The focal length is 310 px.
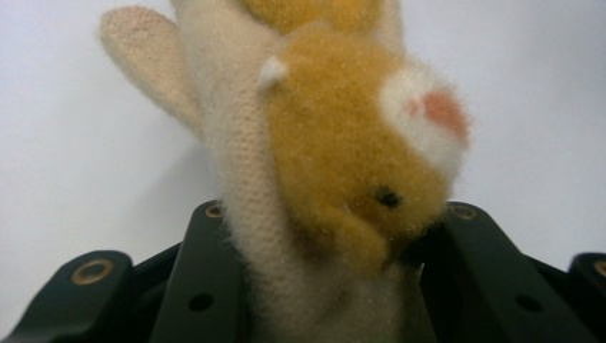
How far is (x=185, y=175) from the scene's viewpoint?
15.9cm

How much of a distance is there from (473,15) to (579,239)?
0.144 metres

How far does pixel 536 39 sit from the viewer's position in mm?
193

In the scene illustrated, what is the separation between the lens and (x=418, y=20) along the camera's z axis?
19.0 centimetres

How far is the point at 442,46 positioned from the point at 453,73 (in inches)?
0.75

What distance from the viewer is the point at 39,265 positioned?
144 millimetres

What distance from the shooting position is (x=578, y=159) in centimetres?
17.6

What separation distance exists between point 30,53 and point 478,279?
22.9 cm

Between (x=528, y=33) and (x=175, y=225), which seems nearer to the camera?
(x=175, y=225)

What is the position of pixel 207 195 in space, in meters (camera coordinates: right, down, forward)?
(-0.048, 0.012, 0.157)

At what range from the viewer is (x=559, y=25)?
19.7 cm

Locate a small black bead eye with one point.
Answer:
(389, 196)

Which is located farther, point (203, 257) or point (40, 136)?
point (40, 136)

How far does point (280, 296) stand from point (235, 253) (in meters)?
0.013

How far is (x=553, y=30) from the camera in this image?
0.640ft

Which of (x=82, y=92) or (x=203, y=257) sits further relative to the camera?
(x=82, y=92)

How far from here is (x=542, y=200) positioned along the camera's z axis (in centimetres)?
16.9

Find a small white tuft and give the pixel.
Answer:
[272,70]

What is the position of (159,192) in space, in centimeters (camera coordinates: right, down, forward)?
(-7.3, 1.0, 15.6)
